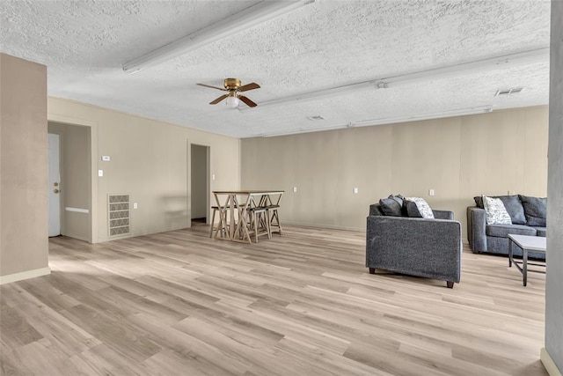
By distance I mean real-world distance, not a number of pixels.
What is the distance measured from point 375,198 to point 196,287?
440 centimetres

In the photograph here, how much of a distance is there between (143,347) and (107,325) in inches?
18.3

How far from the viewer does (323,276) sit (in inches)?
118

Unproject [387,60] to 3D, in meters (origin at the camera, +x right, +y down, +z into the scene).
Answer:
(1.12, -1.34, 2.78)

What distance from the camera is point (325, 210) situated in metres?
6.44

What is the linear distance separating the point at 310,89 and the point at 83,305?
3479 millimetres

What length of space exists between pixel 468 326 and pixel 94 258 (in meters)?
4.31

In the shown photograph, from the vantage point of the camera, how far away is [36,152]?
2928mm

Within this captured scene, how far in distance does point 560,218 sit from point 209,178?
21.0ft

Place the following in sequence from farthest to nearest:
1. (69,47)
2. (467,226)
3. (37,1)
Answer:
(467,226)
(69,47)
(37,1)

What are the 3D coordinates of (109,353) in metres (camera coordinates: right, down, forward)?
(-1.04, 1.00, 1.59)

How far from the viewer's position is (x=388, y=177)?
5.70 metres

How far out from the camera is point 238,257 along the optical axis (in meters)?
3.77

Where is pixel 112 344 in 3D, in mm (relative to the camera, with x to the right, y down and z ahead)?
(-1076, 995, 1681)

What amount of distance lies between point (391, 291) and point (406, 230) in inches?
26.2

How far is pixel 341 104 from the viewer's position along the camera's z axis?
4301 millimetres

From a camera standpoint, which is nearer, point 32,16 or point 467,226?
point 32,16

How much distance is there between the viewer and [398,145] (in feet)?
18.3

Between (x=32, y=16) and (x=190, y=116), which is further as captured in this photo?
(x=190, y=116)

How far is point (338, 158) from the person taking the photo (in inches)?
247

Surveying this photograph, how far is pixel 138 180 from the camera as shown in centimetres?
520

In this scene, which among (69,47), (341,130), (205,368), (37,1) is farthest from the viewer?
(341,130)

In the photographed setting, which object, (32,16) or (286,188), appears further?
(286,188)
